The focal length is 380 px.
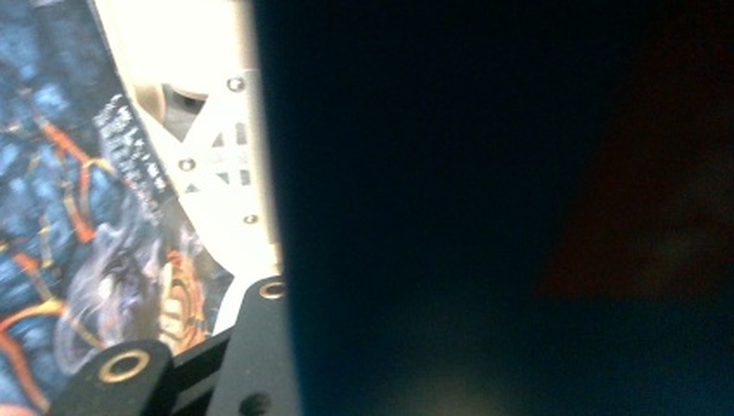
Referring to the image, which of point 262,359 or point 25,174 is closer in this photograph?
point 262,359

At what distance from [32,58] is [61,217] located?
2.17 inches

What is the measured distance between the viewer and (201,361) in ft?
0.237

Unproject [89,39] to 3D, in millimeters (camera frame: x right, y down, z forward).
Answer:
(-120, -73, 161)

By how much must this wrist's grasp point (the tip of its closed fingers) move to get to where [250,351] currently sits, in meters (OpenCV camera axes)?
(-0.030, 0.017, -0.050)

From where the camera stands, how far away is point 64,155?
0.137m

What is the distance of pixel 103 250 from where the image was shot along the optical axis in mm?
152

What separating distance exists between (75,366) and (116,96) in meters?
0.120

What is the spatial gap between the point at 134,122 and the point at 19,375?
0.126m

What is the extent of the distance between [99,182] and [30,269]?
0.051m

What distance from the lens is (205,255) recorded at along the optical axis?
256 mm

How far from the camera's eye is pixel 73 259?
0.134 metres

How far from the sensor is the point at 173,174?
22.8 centimetres

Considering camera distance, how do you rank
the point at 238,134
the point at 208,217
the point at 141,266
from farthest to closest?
1. the point at 208,217
2. the point at 238,134
3. the point at 141,266

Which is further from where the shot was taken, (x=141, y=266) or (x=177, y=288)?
(x=177, y=288)

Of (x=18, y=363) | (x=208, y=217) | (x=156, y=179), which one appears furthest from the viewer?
(x=208, y=217)

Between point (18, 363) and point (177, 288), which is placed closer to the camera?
point (18, 363)

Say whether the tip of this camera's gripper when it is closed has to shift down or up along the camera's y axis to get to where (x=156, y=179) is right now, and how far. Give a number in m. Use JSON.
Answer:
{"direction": "up", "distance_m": 0.022}

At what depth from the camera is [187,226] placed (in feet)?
0.779

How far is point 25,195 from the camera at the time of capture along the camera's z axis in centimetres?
11.6

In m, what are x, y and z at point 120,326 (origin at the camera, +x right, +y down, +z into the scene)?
(-0.103, 0.050, 0.156)

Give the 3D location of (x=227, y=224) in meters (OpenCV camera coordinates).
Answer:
(-0.099, 0.012, 0.268)

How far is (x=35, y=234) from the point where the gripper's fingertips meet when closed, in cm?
11.6

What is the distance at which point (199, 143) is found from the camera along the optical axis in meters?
0.225

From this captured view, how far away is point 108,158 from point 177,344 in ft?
0.343

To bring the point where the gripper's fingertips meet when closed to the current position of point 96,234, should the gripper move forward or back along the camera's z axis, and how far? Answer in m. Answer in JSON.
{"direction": "forward", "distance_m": 0.035}

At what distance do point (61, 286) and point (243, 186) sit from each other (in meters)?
0.133
